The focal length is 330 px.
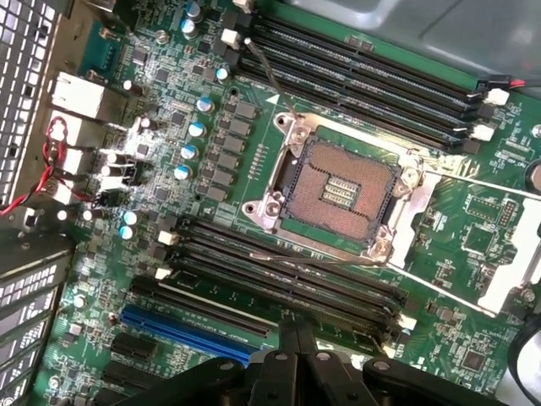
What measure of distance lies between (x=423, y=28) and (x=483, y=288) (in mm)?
159

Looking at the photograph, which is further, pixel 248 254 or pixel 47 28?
pixel 248 254

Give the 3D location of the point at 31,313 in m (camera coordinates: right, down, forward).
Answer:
(-0.138, 0.062, 0.190)

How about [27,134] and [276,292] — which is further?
[276,292]

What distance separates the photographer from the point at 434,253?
20.6cm

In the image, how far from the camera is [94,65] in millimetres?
188

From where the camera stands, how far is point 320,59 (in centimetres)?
19.1

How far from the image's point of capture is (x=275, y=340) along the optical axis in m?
0.212

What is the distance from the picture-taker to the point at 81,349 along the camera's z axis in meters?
0.216

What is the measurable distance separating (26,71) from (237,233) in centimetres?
13.2

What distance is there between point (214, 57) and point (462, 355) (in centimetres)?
24.3

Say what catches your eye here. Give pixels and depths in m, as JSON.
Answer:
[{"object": "green motherboard", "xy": [473, 245], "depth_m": 0.205}, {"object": "square silver-framed processor socket", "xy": [338, 190], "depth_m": 0.202}]

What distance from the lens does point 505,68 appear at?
0.177m

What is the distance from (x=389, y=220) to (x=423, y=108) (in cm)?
6.9

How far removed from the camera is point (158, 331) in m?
0.203

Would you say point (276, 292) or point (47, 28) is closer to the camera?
point (47, 28)

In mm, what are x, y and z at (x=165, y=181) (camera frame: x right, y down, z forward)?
(-64, -16, 203)

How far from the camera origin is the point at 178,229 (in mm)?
200
